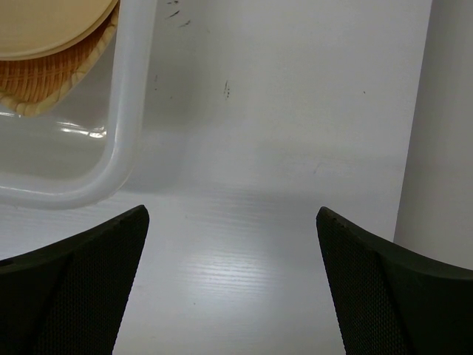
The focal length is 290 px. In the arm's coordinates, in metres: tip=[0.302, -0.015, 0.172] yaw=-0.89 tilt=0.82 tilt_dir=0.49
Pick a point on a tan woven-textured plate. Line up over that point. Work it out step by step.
Tan woven-textured plate: at (35, 84)
Going straight down, the gripper lands at: (207, 183)
Error right in the picture ≈ -0.134 m
Error up in the picture ≈ 0.082 m
Picture right, in the arm's axes = (cos(yaw), sin(yaw)) = (cos(-0.89), sin(-0.89)) = (0.629, -0.777)
Picture up, in the arm's axes = (-sin(yaw), cos(yaw)) = (0.777, 0.629)
Move = error right × picture right + error up × picture up = -0.134 × (0.629, -0.777) + 0.082 × (0.777, 0.629) = (-0.021, 0.156) m
Target = tip + move = (0.302, -0.015) + (-0.021, 0.156) = (0.281, 0.141) m
Length of the move = √((-0.021)² + 0.156²) = 0.157 m
Already lined up (within 0.02 m)? 0.157 ≥ 0.02, so no
